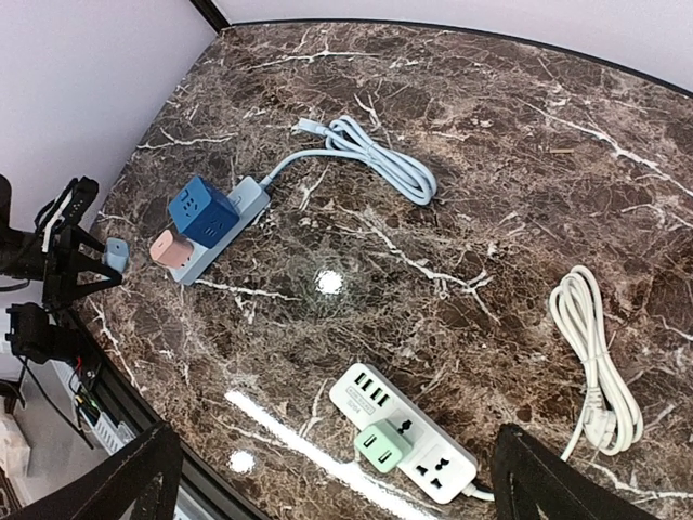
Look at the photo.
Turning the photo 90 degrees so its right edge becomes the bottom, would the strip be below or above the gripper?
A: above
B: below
A
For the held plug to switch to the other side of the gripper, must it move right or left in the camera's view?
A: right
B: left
A
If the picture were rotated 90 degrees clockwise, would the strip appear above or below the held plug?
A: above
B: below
B
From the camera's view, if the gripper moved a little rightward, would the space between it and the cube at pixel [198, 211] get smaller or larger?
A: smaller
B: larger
B
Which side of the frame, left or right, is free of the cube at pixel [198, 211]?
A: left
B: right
B
